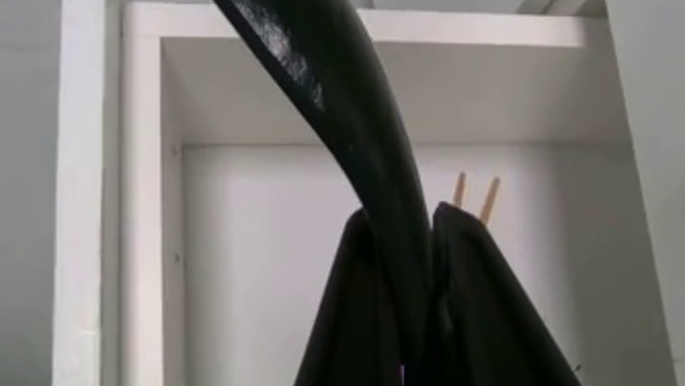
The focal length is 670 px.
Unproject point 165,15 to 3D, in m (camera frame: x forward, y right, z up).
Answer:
(0.286, -0.073, 0.073)

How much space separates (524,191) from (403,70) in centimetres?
13.4

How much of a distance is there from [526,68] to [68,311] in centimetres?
26.6

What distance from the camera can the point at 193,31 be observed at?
29.1cm

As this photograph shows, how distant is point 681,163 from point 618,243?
0.152 m

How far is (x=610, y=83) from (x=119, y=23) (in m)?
0.275

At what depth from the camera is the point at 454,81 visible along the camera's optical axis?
0.383 metres

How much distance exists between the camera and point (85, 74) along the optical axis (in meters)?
0.247

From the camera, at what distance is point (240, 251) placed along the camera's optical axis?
0.412 metres

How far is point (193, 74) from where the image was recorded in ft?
1.068

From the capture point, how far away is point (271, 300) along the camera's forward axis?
0.406 m

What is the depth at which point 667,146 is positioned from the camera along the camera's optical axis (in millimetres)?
307

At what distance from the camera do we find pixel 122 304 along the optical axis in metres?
0.244

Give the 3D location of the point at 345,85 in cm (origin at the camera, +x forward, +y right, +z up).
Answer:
(8.6, 0.0, 1.3)

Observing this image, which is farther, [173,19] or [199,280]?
[199,280]

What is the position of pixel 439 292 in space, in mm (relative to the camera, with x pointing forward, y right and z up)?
(95, 14, -14)

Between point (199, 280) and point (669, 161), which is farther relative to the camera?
point (199, 280)

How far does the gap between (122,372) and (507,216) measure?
283mm

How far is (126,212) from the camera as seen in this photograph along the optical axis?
0.253 m

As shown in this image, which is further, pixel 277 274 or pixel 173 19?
pixel 277 274

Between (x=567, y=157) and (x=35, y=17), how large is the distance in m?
0.821
